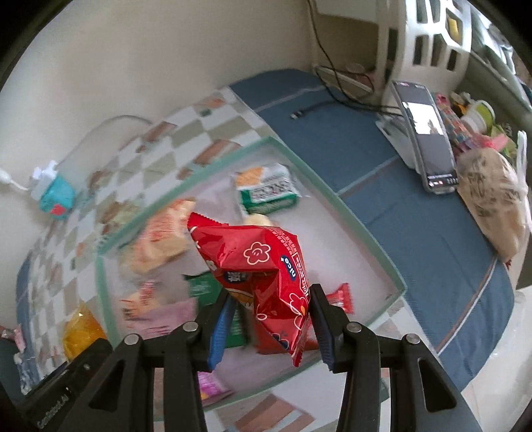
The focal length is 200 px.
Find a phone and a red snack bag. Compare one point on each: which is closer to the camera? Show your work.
Phone: pixel (429, 139), depth ≈ 18.2 cm
Red snack bag: pixel (262, 275), depth ≈ 8.9 cm
Depths: 8.9 < 18.2
Closer to the camera: red snack bag
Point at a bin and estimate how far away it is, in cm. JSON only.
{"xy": [338, 244], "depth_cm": 19.5}
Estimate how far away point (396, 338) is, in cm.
14.7
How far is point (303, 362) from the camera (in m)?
0.151
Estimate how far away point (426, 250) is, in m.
0.177
